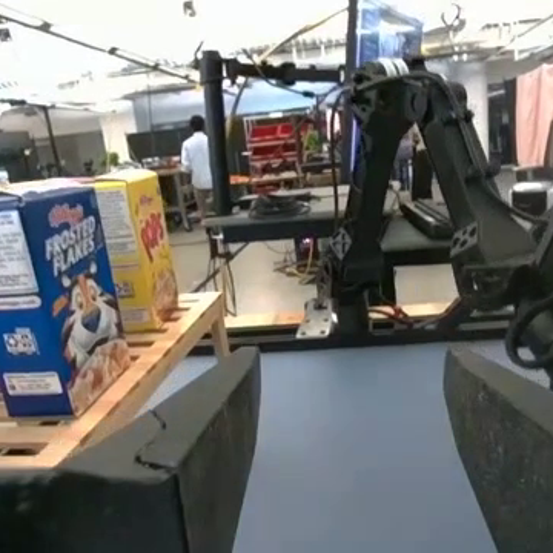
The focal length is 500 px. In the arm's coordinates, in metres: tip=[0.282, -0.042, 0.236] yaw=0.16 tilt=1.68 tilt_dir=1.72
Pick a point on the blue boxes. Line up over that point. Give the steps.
Blue boxes: pixel (43, 292)
Where the gripper would land: below the picture
Gap right in the picture ~ -0.147 m
Gap up in the picture ~ 0.143 m
Picture right, in the arm's axes = (cos(yaw), sin(yaw)) = (cos(0.16), sin(0.16)) = (0.987, 0.159)
Picture up, in the arm's axes = (-sin(yaw), cos(yaw)) = (-0.159, 0.987)
Move = gap right * picture right + gap up * picture up = -0.147 * (0.987, 0.159) + 0.143 * (-0.159, 0.987) = (-0.168, 0.118) m
Goal = tip + move = (0.282, -0.042) + (-0.168, 0.118) = (0.114, 0.076) m
Distance to move = sqrt((-0.168)**2 + 0.118**2) = 0.205 m
Lined up before moving (within 0.02 m)? 0.205 >= 0.02, so no
